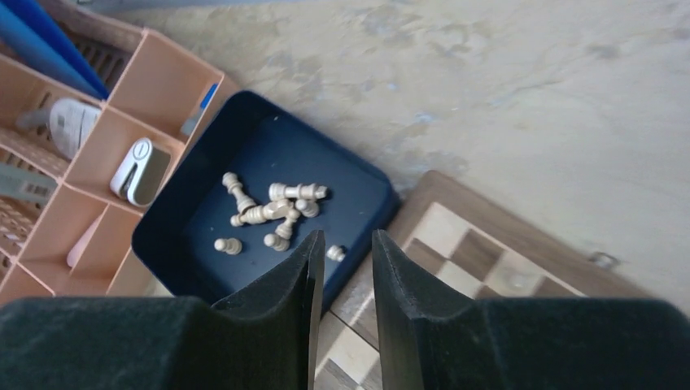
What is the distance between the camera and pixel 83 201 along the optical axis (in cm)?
33.9

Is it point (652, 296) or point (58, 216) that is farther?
point (58, 216)

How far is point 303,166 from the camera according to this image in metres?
0.35

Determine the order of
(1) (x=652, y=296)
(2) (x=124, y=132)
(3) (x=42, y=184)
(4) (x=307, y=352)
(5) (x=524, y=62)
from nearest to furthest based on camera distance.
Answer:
(4) (x=307, y=352) < (1) (x=652, y=296) < (5) (x=524, y=62) < (2) (x=124, y=132) < (3) (x=42, y=184)

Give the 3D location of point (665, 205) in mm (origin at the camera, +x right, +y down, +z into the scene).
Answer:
(235, 3, 262)

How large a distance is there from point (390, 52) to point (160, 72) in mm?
233

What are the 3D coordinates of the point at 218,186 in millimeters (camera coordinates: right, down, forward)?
(-141, -15, 374)

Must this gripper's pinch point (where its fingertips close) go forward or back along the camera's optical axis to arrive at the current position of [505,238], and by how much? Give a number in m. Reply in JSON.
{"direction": "forward", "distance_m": 0.115}

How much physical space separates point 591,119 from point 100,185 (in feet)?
1.49

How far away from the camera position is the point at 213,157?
0.35m

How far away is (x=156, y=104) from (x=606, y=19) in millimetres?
433

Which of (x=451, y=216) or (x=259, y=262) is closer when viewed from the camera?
(x=451, y=216)

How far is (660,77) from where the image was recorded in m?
0.28

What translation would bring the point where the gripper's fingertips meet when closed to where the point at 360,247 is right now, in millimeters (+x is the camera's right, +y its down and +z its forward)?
(8, 20, 120)

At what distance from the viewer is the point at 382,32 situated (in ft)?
1.20

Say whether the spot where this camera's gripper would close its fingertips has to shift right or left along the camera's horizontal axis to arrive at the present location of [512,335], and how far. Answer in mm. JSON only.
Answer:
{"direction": "right", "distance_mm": 16}

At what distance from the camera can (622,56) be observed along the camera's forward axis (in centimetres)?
29.5

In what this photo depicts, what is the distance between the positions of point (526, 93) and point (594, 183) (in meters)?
0.10

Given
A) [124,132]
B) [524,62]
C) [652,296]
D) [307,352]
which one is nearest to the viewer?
[307,352]

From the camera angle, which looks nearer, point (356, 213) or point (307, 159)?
point (356, 213)

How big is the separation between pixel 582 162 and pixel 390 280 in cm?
26.7

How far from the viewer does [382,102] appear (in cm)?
34.7

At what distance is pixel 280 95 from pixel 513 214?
26.2 centimetres

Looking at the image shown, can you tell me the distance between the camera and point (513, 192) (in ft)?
0.96

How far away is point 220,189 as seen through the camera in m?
0.37

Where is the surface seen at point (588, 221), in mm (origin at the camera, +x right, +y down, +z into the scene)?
(185, 16, 274)

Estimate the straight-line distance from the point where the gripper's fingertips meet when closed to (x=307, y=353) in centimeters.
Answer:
6.3
